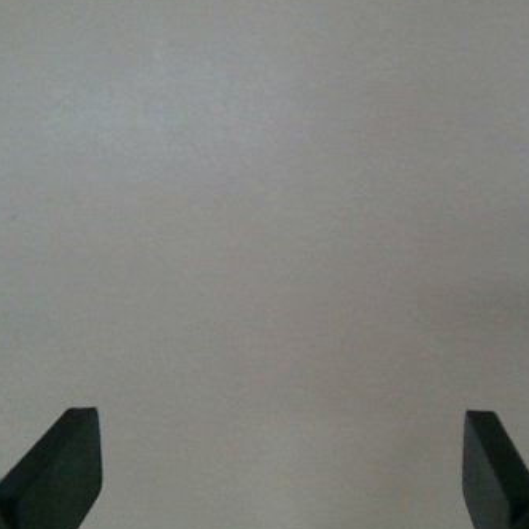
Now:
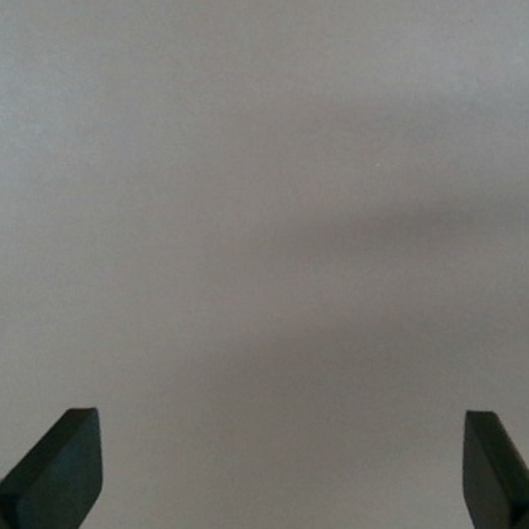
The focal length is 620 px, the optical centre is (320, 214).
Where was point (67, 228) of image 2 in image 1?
[321, 125]
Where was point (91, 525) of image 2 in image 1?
[307, 356]
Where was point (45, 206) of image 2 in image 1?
[308, 107]
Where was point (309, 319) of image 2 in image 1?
[494, 218]
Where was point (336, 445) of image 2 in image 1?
[506, 329]
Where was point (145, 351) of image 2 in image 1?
[364, 225]
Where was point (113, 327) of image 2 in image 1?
[343, 204]
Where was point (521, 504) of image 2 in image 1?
on the gripper
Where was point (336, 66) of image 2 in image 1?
out of view
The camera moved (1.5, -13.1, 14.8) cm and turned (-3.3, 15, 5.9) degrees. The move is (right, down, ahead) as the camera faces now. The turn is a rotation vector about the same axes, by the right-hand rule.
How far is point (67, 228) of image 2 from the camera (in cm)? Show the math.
In image 1: (321, 125)
Lens distortion: small
Corrected for the turn = (321, 125) rotated by (3.3, -15, -5.9) degrees = (143, 93)
Shift in y = 93 - 228 = -135 px
Pixels from centre = 93 - 214 = -121 px
Depth = (focal length · move down - pixels from centre · move ahead) / shift = (620 · (-13.1) - (-121) · 14.8) / (-135) = (-8122 - (-1790.8)) / (-135) = -6331.2 / (-135) = 46.9 cm
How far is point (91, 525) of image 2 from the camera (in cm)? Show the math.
In image 1: (307, 356)
Lens distortion: small
Corrected for the turn = (307, 356) rotated by (3.3, -15, -5.9) degrees = (155, 332)
Shift in y = 332 - 525 = -193 px
Pixels from centre = 332 - 214 = 118 px
Depth = (focal length · move down - pixels from centre · move ahead) / shift = (620 · (-13.1) - 118 · 14.8) / (-193) = (-8122 - 1746.4) / (-193) = -9868.4 / (-193) = 51.1 cm
